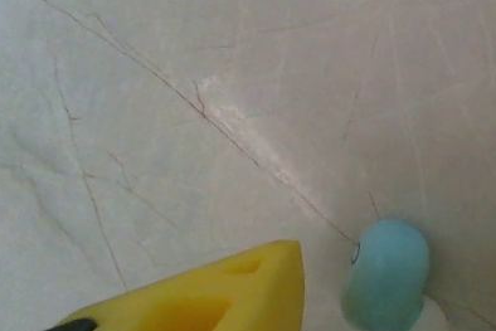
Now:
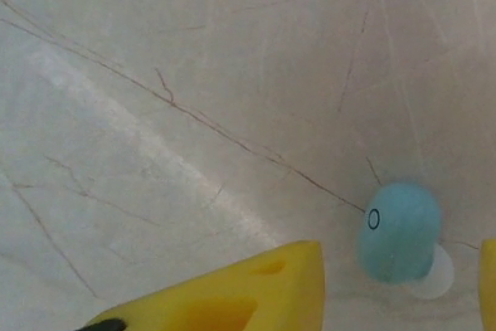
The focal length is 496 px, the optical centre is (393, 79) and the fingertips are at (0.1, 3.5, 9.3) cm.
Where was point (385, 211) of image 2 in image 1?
[368, 245]
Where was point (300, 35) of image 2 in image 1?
[313, 58]
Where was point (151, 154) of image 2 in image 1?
[182, 160]
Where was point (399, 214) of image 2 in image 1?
[381, 250]
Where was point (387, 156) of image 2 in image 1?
[388, 192]
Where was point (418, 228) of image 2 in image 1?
[399, 268]
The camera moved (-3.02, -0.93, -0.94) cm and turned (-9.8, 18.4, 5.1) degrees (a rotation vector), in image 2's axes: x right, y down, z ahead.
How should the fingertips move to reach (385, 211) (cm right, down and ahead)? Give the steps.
Same point in image 1: (368, 245)
Lens distortion: small
Corrected for the turn = (368, 245) rotated by (9.8, -18.4, -5.1) degrees = (216, 171)
Shift in x = 216 - 385 = -169 px
Pixels from centre = 216 - 393 = -177 px
Depth = (focal length × move right - pixels from centre × move ahead) / shift = (496 × (-3.02) - (-177) × (-0.94)) / (-169) = (-1497.92 - 166.38) / (-169) = -1664.3 / (-169) = 9.8 cm
Right of the camera = (x - centre x) × depth / focal length = (385 - 393) × 9.8 / 496 = -0.2 cm
Down from the camera = (y - centre y) × depth / focal length = (211 - 79) × 9.8 / 496 = 2.6 cm
Offset = (right, down, depth) - fingertips = (-0.2, 2.6, 9.8) - (0.1, 3.5, 9.3) = (-0.3, -0.9, 0.5) cm
Between the fingers? maybe
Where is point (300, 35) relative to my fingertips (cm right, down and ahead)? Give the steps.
Same point in image 1: (313, 58)
Lens distortion: small
Corrected for the turn = (313, 58) rotated by (9.8, -18.4, -5.1) degrees = (124, -21)
Shift in x = 124 - 300 = -176 px
Pixels from centre = 124 - 393 = -269 px
Depth = (focal length × move right - pixels from centre × move ahead) / shift = (496 × (-3.02) - (-269) × (-0.94)) / (-176) = (-1497.92 - 252.86) / (-176) = -1750.78 / (-176) = 9.9 cm
Right of the camera = (x - centre x) × depth / focal length = (300 - 393) × 9.9 / 496 = -1.9 cm
Down from the camera = (y - centre y) × depth / focal length = (35 - 79) × 9.9 / 496 = -0.9 cm
Offset = (right, down, depth) - fingertips = (-1.9, -0.9, 9.9) - (0.1, 3.5, 9.3) = (-2.0, -4.4, 0.6) cm
Between the fingers? no
